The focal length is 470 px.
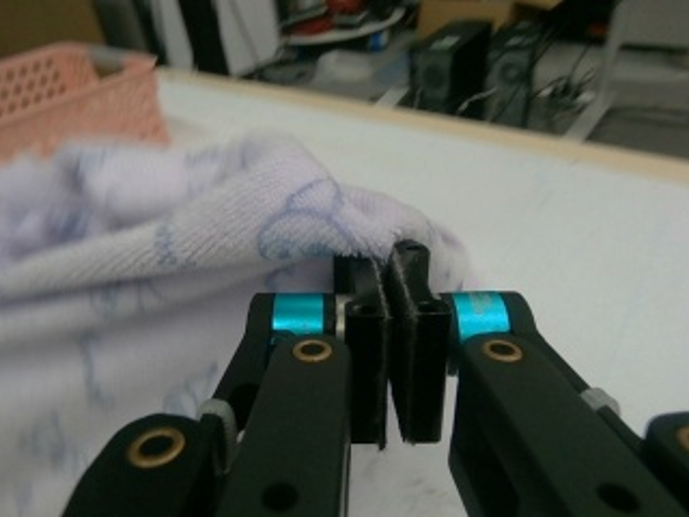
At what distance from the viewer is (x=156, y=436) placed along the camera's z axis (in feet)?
0.174

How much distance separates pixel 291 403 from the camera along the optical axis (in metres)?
0.057

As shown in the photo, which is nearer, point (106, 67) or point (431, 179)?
point (431, 179)

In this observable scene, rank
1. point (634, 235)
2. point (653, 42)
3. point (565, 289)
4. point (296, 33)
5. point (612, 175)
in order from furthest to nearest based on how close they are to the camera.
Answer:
1. point (296, 33)
2. point (653, 42)
3. point (612, 175)
4. point (634, 235)
5. point (565, 289)

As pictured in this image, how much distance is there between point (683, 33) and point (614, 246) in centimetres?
171.2

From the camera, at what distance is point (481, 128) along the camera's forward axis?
475mm

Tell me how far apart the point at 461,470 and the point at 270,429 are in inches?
1.46

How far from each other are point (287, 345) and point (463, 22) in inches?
75.28

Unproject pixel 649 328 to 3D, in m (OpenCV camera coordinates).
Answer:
(0.154, 0.035, 0.241)

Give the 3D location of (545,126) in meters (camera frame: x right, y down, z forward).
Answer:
(0.752, -0.496, 1.771)

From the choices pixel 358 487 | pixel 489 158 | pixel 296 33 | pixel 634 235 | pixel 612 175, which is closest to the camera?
pixel 358 487

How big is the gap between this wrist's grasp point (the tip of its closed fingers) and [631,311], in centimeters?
20.3

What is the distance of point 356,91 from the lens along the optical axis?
217.5 centimetres

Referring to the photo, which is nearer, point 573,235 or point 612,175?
point 573,235

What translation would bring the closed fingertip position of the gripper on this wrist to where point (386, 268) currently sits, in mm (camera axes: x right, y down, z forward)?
(4, -4, -16)

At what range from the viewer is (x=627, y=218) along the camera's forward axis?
0.311 metres

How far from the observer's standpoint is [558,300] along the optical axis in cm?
26.1

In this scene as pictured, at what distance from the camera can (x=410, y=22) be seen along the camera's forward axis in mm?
2523

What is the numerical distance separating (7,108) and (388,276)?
589 millimetres

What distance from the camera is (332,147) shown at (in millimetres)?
436

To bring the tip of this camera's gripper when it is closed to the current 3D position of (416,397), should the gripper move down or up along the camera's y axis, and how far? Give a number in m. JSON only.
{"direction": "down", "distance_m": 0.018}

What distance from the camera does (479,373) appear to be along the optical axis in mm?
65

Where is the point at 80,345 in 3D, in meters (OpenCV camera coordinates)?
(-0.082, 0.027, 0.142)

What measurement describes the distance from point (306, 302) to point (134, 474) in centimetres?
4.2

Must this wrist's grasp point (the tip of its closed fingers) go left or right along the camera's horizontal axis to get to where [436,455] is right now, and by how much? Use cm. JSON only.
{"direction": "right", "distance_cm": 3.4}

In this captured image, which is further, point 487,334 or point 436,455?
point 436,455

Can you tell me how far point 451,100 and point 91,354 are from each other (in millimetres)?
1673
